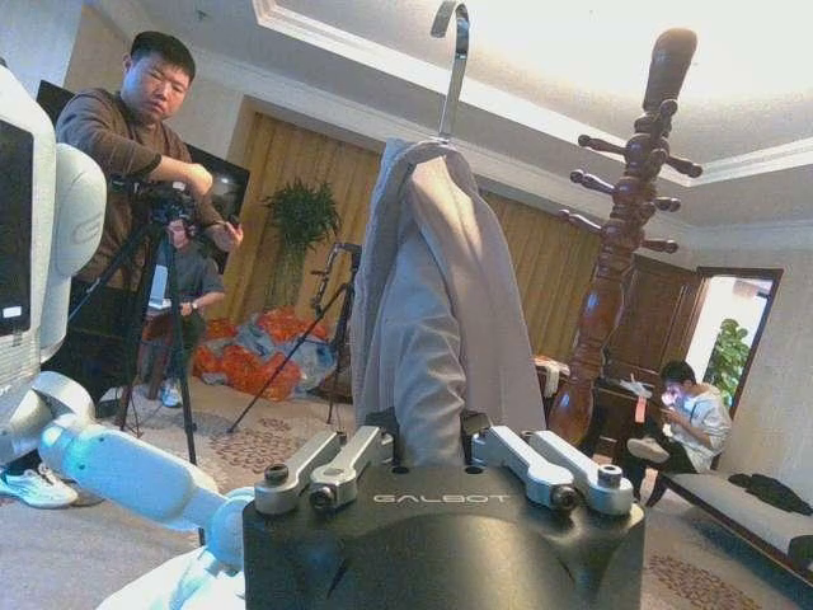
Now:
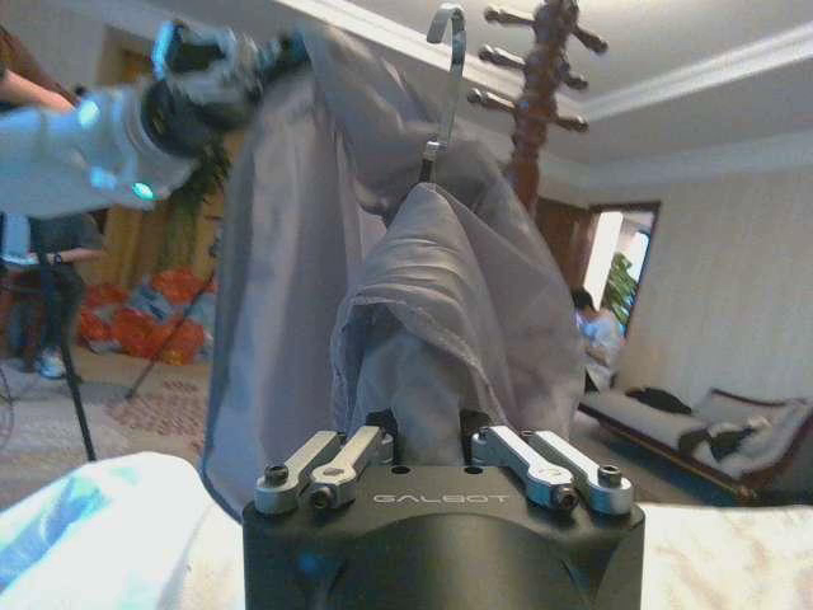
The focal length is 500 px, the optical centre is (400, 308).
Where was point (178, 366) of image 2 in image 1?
[275, 404]
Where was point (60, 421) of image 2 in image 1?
[173, 450]
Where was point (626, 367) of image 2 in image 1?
[732, 450]
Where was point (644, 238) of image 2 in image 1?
[762, 302]
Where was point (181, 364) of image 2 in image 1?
[277, 401]
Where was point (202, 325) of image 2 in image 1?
[299, 365]
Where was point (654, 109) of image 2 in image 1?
[775, 177]
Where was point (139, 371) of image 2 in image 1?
[242, 406]
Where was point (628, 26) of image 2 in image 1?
[745, 98]
